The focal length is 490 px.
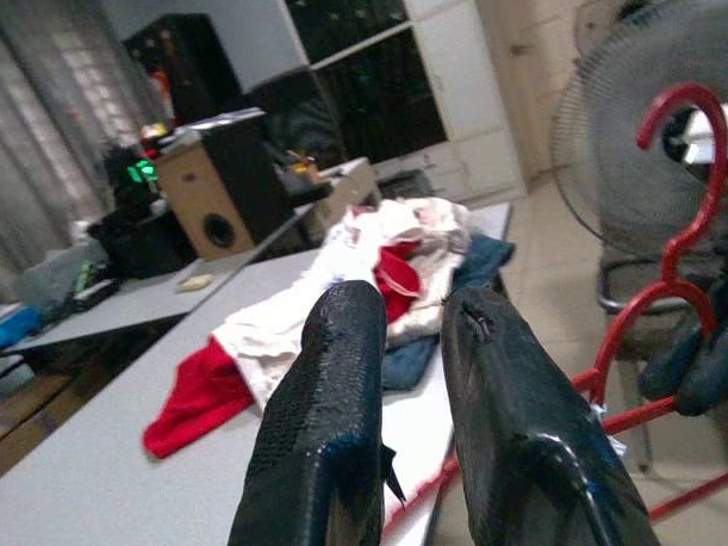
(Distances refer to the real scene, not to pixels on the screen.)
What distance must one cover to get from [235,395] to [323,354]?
2.013ft

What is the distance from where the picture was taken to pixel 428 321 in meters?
0.589

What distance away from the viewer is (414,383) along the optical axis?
539 mm

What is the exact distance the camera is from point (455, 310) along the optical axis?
0.086 m

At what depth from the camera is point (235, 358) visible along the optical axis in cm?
63.3

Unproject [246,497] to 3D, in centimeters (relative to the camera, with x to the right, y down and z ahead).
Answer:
(-1.5, 2.9, 6.1)

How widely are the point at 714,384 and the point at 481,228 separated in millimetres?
676

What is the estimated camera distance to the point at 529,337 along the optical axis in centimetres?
7.6

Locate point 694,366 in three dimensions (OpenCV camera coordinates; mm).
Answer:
(137, 39, 197)

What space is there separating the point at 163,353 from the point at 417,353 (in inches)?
21.51

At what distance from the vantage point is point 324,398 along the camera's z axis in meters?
0.063

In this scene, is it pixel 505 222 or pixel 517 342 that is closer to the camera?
pixel 517 342

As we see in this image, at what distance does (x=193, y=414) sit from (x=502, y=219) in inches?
22.92

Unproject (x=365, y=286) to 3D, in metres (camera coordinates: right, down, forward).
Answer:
(0.000, 0.003, 0.094)

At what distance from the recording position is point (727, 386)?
0.610 feet

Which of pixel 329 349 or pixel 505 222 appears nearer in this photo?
pixel 329 349

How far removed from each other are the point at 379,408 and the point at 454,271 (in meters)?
0.658

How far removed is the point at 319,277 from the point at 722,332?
1.891ft

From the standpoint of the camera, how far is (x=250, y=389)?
610 mm

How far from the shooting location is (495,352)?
7.1 cm
